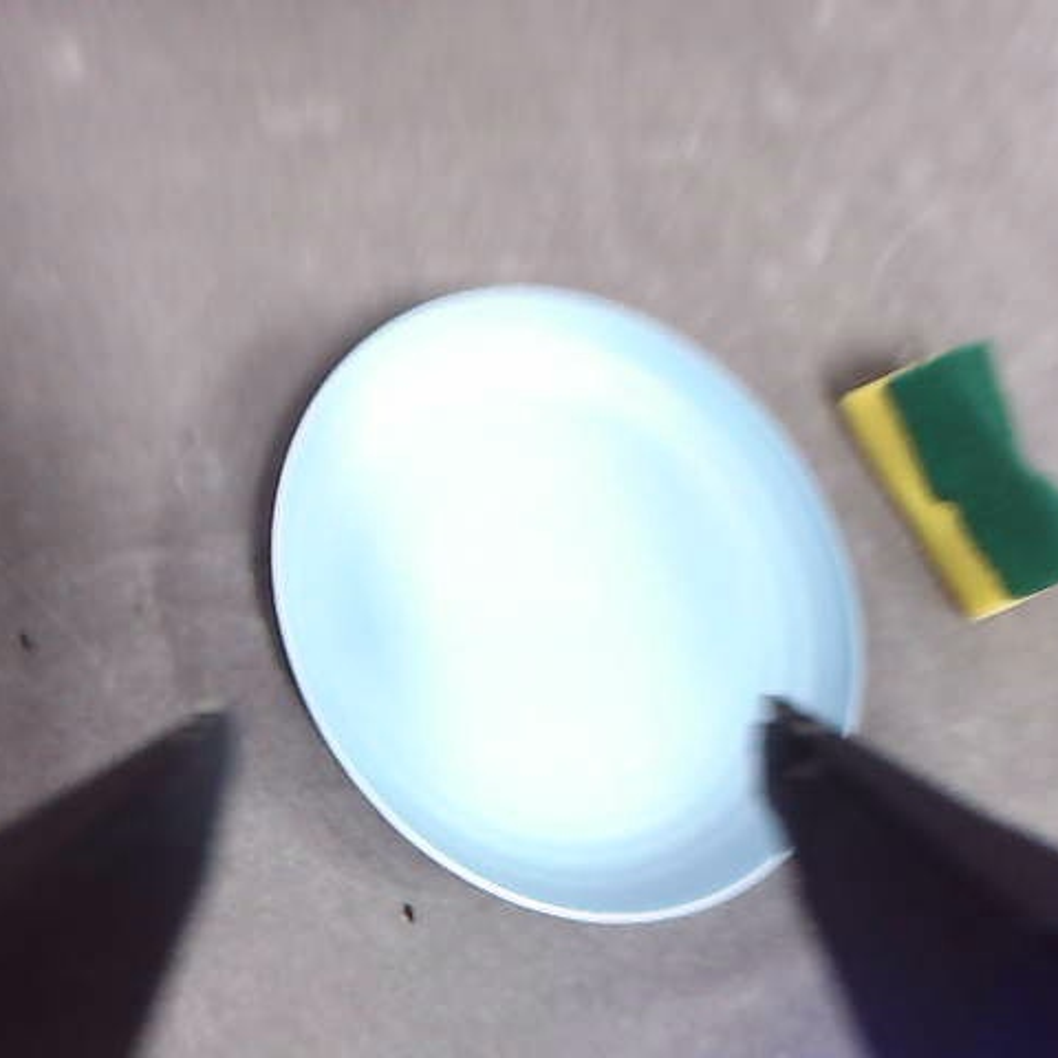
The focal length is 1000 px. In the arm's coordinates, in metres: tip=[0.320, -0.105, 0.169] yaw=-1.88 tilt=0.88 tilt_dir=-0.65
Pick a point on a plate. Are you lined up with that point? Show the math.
Plate: pixel (558, 596)
Where the gripper would land if lowered straight down: (275, 880)
Offset right in the image ≈ 0.082 m
Offset up in the image ≈ 0.090 m
Image right, in the arm's axes = (cos(yaw), sin(yaw)) = (cos(-1.88), sin(-1.88)) = (-0.304, -0.953)
Image up, in the arm's axes = (-sin(yaw), cos(yaw)) = (0.953, -0.304)
Move = offset right × image right + offset up × image up = 0.082 × (-0.304, -0.953) + 0.090 × (0.953, -0.304) = (0.061, -0.106) m
Goal = tip + move = (0.320, -0.105) + (0.061, -0.106) = (0.381, -0.211) m
Distance to move = √(0.061² + (-0.106)²) = 0.122 m
Lined up (within 0.02 m)? 0.122 ≥ 0.02, so no
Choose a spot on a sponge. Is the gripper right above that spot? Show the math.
Sponge: pixel (981, 474)
Where the gripper would land if lowered straight down: (275, 880)
Offset right in the image ≈ 0.259 m
Offset up in the image ≈ 0.161 m
Image right, in the arm's axes = (cos(yaw), sin(yaw)) = (cos(-1.88), sin(-1.88)) = (-0.304, -0.953)
Image up, in the arm's axes = (-sin(yaw), cos(yaw)) = (0.953, -0.304)
Move = offset right × image right + offset up × image up = 0.259 × (-0.304, -0.953) + 0.161 × (0.953, -0.304) = (0.075, -0.296) m
Goal = tip + move = (0.320, -0.105) + (0.075, -0.296) = (0.395, -0.401) m
Distance to move = √(0.075² + (-0.296)²) = 0.305 m
Lined up (within 0.02 m)? 0.305 ≥ 0.02, so no
